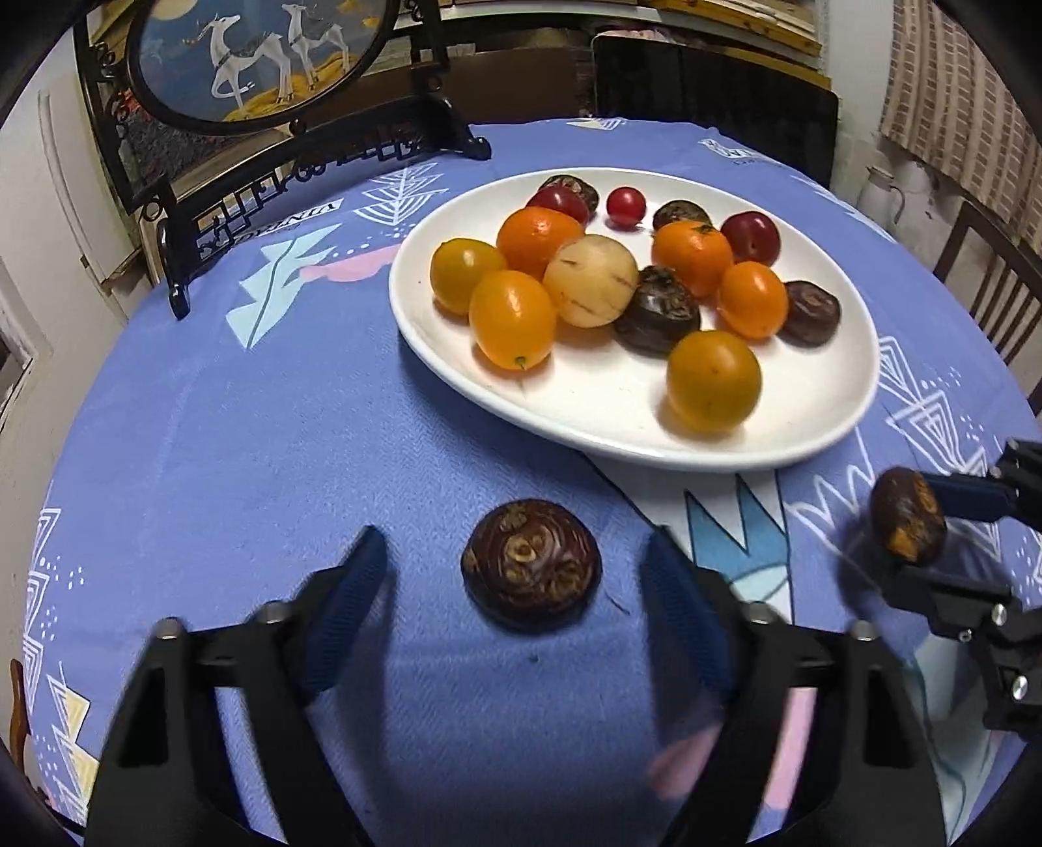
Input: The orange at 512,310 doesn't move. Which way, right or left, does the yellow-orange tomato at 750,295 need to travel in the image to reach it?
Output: Left.
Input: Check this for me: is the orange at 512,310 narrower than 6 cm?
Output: Yes.
